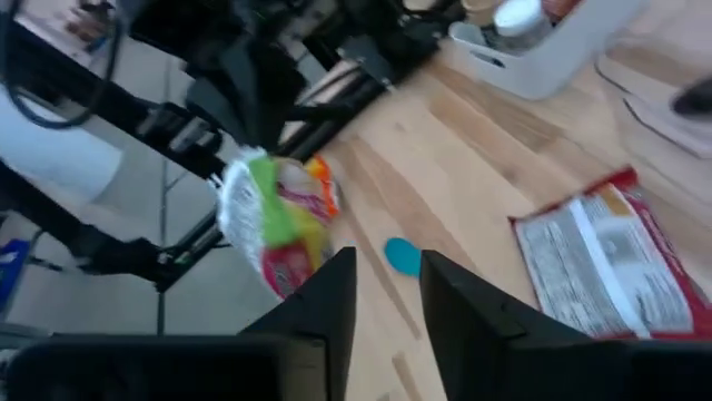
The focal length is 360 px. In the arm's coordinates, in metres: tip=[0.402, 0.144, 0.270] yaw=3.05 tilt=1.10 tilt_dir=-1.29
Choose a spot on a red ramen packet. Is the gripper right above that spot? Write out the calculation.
Red ramen packet: at (614, 285)
Where the gripper would land: (566, 388)
Gap right in the picture: about 0.060 m
Gap up in the picture: about 0.060 m
Picture right, in the arm's axes = (cos(yaw), sin(yaw)) = (cos(3.05), sin(3.05)) = (-0.996, 0.091)
Picture up, in the arm's axes = (-sin(yaw), cos(yaw)) = (-0.091, -0.996)
Move = gap right * picture right + gap up * picture up = 0.060 * (-0.996, 0.091) + 0.060 * (-0.091, -0.996) = (-0.065, -0.054) m
New position = tip + move = (0.402, 0.144) + (-0.065, -0.054) = (0.337, 0.090) m
Distance to move = sqrt((-0.065)^2 + (-0.054)^2) = 0.085 m
Lined up (within 0.02 m)? 0.085 >= 0.02, so no
